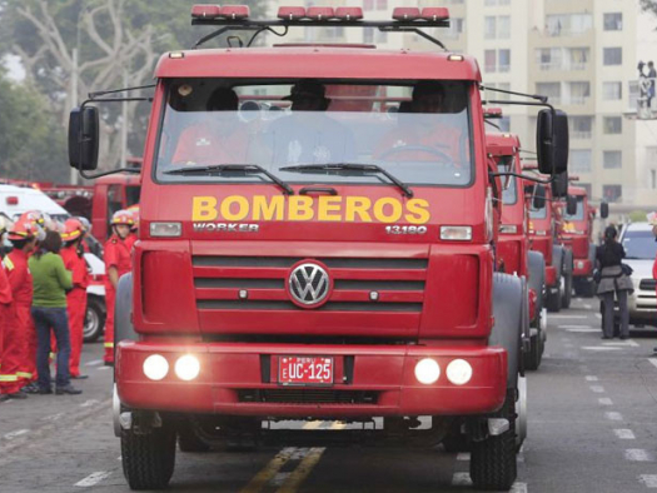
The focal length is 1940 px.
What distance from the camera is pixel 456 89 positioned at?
1107 centimetres

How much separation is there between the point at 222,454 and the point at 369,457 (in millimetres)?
1050

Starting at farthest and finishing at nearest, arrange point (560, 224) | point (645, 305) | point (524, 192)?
point (560, 224)
point (645, 305)
point (524, 192)

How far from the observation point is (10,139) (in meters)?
75.0

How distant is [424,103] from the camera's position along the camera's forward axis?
36.4 ft

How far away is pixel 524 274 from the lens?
71.8 ft

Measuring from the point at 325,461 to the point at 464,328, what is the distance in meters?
3.09

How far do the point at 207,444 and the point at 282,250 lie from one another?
3.48 m

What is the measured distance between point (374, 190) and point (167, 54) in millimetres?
1455

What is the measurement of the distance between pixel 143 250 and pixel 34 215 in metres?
9.09

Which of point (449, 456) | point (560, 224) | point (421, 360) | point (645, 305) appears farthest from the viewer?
point (560, 224)

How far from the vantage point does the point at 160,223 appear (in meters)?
10.8

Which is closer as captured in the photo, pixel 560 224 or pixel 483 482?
pixel 483 482

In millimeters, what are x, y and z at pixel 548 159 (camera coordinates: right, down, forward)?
(1284, -507, 11301)

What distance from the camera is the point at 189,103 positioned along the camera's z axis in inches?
440

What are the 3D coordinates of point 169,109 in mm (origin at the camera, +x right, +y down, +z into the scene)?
(-914, -788, 11125)

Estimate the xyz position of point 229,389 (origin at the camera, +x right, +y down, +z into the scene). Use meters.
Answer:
(-0.54, 0.78, 10.56)

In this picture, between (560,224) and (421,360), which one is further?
(560,224)

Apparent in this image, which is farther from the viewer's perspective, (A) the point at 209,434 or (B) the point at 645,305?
(B) the point at 645,305

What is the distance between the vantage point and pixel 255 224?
10684 millimetres

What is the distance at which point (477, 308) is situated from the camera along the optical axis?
10625 mm

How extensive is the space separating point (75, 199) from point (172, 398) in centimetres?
4038

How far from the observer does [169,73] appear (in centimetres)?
1099
